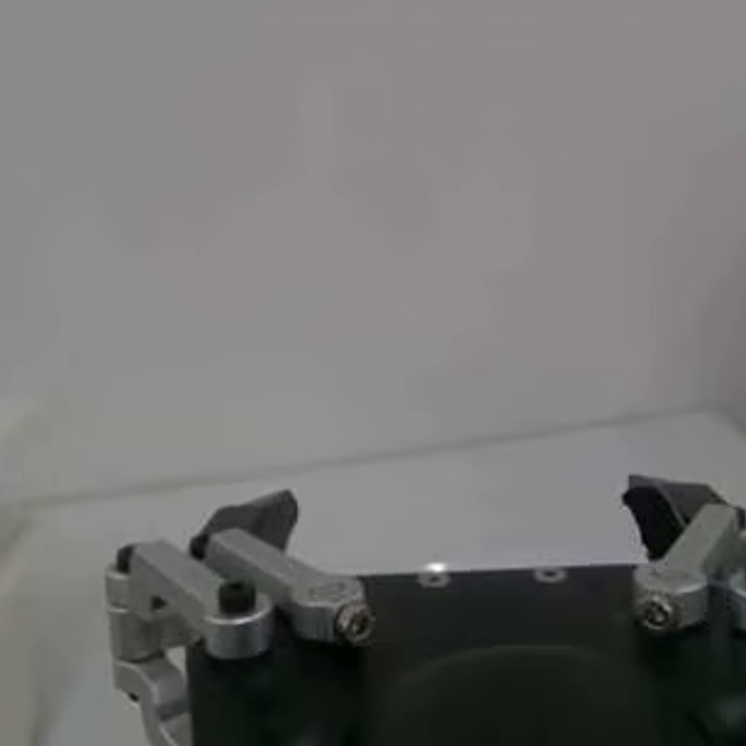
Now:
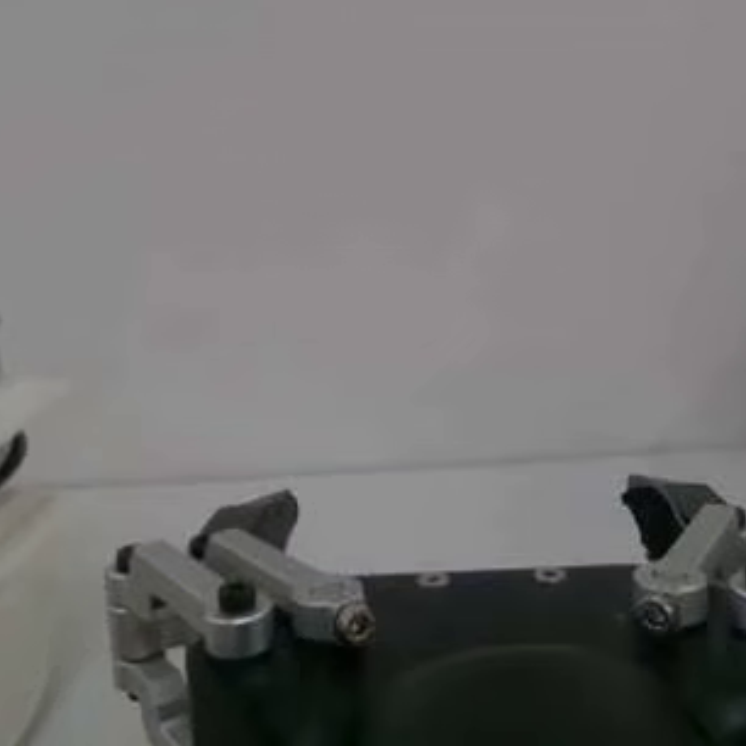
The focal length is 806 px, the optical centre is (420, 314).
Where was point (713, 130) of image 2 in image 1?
[662, 101]
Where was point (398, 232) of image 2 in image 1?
[356, 221]
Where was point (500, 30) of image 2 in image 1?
[448, 9]
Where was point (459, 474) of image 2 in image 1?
[433, 460]
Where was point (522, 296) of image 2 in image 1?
[485, 277]
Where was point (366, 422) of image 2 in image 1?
[335, 416]
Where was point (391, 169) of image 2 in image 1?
[345, 157]
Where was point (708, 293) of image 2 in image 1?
[666, 263]
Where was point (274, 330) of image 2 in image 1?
[234, 328]
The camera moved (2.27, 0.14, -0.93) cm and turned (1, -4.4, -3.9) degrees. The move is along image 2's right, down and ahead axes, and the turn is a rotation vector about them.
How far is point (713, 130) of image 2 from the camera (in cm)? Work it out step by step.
Match in image 1: (662, 101)
Lens distortion: small
Without the rotation = (662, 101) rotated by (-1, 4.4, 3.9) degrees = (744, 130)
Shift in x = 744 - 713 = 31 px
Pixels from centre = 744 - 420 = 324 px
Depth = (focal length * move right - pixels from centre * move ahead) / shift = (806 * 2.27 - 324 * (-0.93)) / 31 = (1829.62 - (-301.32)) / 31 = 2130.94 / 31 = 68.7 cm
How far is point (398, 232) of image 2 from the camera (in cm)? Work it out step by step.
Match in image 1: (356, 221)
Lens distortion: small
Without the rotation = (356, 221) rotated by (-1, 4.4, 3.9) degrees = (424, 233)
Shift in x = 424 - 398 = 26 px
Pixels from centre = 424 - 420 = 4 px
Depth = (focal length * move right - pixels from centre * move ahead) / shift = (806 * 2.27 - 4 * (-0.93)) / 26 = (1829.62 - (-3.72)) / 26 = 1833.34 / 26 = 70.5 cm
